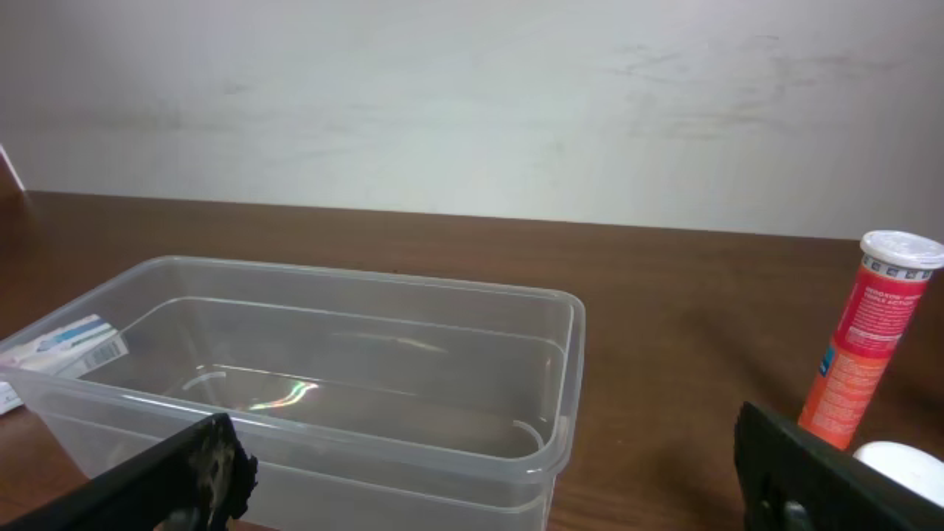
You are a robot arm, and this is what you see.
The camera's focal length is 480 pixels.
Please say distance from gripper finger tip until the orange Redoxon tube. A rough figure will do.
The straight-line distance between the gripper tips and the orange Redoxon tube is 25 cm.
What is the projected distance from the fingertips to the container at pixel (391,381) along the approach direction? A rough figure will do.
The container at pixel (391,381) lies ahead of the gripper tips, along the gripper axis, by 21 cm.
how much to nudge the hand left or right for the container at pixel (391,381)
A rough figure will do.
The left/right displacement of the container at pixel (391,381) relative to the tool tip is 6 cm to the left.
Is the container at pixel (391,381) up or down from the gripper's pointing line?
For pointing at the container at pixel (391,381), the required vertical shift in the tool frame is down.
